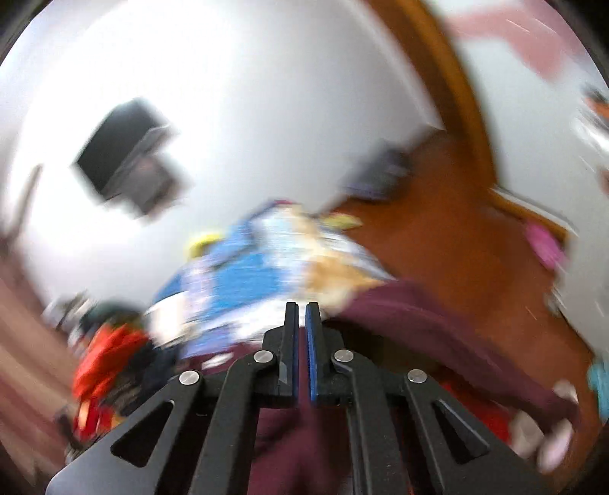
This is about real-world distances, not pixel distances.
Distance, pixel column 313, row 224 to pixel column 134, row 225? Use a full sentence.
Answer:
The actual distance between pixel column 313, row 224 and pixel column 134, row 225 is close to 4.6 feet.
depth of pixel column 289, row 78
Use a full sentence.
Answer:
The range from the camera to pixel column 289, row 78 is 4.2 feet.
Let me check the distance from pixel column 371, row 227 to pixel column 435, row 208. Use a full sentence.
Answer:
The distance separating pixel column 371, row 227 and pixel column 435, row 208 is roughly 1.4 feet.
